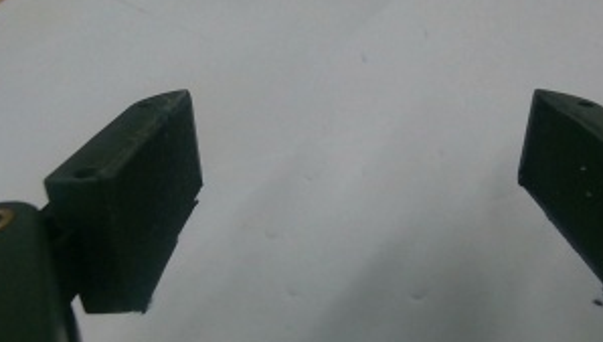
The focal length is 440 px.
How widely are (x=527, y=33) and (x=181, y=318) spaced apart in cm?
15.8

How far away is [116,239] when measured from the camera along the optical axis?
2.95 inches

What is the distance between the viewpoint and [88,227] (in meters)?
0.074

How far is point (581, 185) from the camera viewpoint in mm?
82

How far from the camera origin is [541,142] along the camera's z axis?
0.307ft

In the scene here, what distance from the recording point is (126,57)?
0.794 ft

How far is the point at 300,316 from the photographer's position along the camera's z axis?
0.128 m

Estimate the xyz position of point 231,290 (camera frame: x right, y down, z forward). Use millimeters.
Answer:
(-21, 37, 141)

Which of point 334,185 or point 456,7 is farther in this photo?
point 456,7

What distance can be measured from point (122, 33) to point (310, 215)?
0.182 m

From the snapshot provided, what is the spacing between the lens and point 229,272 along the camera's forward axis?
5.70 inches

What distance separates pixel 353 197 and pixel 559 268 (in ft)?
0.206

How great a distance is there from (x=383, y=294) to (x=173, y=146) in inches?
2.75

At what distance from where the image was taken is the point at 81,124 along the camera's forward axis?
0.219m

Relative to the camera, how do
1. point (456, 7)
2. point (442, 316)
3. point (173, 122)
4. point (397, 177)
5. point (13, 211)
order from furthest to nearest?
1. point (456, 7)
2. point (397, 177)
3. point (442, 316)
4. point (173, 122)
5. point (13, 211)

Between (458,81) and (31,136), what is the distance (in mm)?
204

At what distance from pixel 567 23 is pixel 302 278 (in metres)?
0.135

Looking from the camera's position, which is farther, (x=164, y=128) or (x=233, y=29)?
(x=233, y=29)

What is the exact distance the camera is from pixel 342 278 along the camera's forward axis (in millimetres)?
130

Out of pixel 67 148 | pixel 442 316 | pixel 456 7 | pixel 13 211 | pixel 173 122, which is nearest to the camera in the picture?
pixel 13 211

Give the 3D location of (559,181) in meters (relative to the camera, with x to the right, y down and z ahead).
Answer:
(0.055, 0.002, 0.089)

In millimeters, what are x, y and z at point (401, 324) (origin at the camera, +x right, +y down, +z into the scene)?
(27, 41, 117)

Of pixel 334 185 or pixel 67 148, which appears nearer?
pixel 334 185
